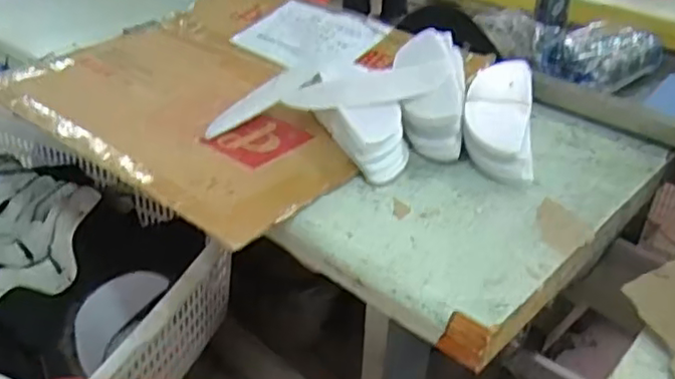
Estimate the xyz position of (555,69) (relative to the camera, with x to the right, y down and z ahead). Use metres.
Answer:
(0.302, -0.166, 0.891)

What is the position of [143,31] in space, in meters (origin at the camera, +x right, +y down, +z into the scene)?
(-0.324, -0.264, 1.075)

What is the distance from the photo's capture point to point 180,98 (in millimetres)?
872

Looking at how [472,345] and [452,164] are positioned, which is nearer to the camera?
[472,345]

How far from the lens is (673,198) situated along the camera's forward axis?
147.6 centimetres

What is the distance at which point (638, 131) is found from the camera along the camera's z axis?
2.651 feet

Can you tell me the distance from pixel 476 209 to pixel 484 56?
32.2cm

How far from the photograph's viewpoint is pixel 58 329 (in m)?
0.880

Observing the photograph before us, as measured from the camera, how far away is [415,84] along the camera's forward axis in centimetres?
76.7

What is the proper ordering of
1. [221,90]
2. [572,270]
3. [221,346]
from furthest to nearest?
[221,346] → [221,90] → [572,270]

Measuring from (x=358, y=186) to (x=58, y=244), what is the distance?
464 millimetres

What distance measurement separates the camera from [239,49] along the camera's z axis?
3.283 feet

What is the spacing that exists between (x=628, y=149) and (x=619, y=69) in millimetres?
141

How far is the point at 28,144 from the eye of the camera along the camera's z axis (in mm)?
1178

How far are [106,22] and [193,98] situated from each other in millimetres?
678

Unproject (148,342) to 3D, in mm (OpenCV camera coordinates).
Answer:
(-245, 199, 835)

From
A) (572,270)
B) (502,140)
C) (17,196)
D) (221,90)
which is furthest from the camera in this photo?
(17,196)

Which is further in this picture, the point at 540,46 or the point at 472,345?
the point at 540,46

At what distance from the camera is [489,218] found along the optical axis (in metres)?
0.655

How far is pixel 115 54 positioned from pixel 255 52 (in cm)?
22.2

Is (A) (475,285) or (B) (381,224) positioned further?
(B) (381,224)

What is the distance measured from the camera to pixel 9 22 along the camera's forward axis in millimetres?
1285

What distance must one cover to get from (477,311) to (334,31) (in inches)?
23.14
